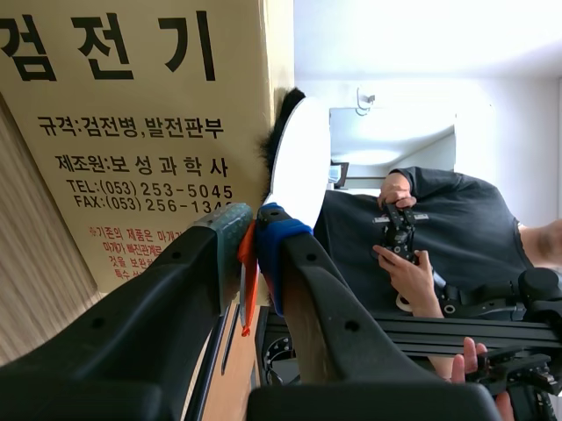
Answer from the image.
Input: Can you tell how far the spot at pixel (169,78) is from the camera? Report lengths in centimetres.
Output: Looks like 11.3 cm.
Input: What distance separates the spot at pixel (107,18) from the camera? Report lengths in centimetres.
Output: I'd say 10.4 cm.
Input: The spot at pixel (531,189) farther than the spot at pixel (227,141) by? Report lengths in centimetres.
Output: About 215.1 cm.
Input: What is the Euclidean distance between the spot at pixel (342,337) and the spot at pixel (140,231)? Report lengths in centimetres.
Output: They're about 12.2 cm apart.
Input: Find the depth of the spot at pixel (140,231). Report lengths in centimetres.
Output: 15.5 cm, roughly.
